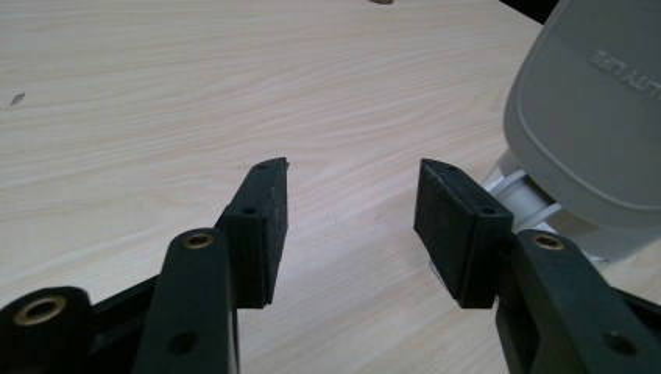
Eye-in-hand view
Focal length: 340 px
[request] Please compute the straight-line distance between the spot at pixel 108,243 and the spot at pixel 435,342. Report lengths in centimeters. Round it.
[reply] Straight line: 19 centimeters.
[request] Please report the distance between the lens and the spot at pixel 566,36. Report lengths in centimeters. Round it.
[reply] 12 centimeters from the camera.
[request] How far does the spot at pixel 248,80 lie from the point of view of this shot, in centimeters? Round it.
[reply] Its depth is about 31 centimeters.
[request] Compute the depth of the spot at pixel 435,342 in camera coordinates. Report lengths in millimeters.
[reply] Maybe 185 millimeters.
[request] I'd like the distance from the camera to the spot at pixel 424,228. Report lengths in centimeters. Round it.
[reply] Depth: 11 centimeters.
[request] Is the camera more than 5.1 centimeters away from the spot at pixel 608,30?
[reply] yep
